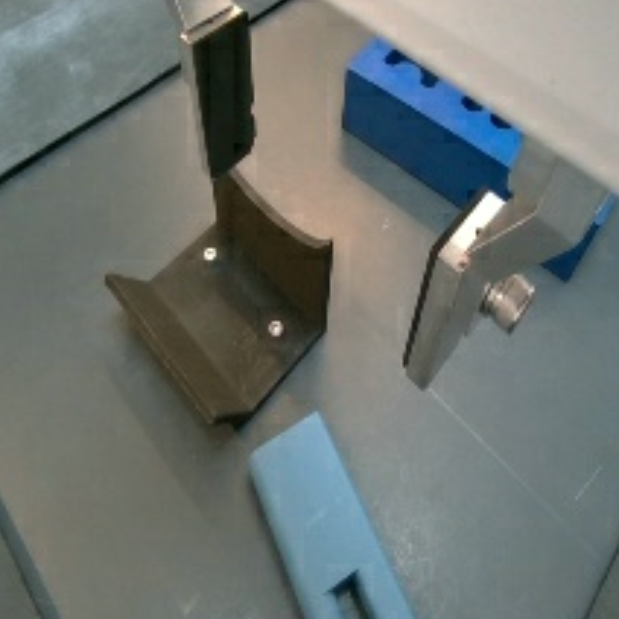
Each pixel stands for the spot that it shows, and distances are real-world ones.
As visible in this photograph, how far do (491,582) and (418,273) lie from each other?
18.0 centimetres

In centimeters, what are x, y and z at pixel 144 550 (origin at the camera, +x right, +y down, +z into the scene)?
(-10.1, 11.1, 27.1)

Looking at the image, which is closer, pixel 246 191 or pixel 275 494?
pixel 275 494

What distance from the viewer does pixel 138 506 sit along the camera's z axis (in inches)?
11.12

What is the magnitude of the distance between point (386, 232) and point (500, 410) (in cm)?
14.3

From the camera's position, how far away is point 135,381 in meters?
0.323

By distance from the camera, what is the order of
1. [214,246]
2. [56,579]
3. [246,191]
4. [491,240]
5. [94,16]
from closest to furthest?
1. [491,240]
2. [56,579]
3. [246,191]
4. [214,246]
5. [94,16]

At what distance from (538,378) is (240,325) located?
0.220 metres

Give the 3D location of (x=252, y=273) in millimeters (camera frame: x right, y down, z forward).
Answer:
(-45, -21, 359)

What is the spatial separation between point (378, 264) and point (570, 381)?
0.156m

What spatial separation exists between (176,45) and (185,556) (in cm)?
39.1

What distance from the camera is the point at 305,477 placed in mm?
275

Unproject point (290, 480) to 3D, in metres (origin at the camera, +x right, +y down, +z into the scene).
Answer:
(-0.011, 0.078, 0.274)

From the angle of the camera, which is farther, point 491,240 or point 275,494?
point 275,494

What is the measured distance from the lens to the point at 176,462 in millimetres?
297

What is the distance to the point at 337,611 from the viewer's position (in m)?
0.242

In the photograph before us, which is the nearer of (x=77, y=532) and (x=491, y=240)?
(x=491, y=240)

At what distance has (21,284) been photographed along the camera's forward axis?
0.358 meters

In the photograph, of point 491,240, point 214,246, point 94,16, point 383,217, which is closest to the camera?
point 491,240

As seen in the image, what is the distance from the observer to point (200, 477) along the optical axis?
0.961 feet

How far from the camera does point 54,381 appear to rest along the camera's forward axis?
1.052ft

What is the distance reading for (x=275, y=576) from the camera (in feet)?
0.875

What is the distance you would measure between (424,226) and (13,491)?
34.4 centimetres
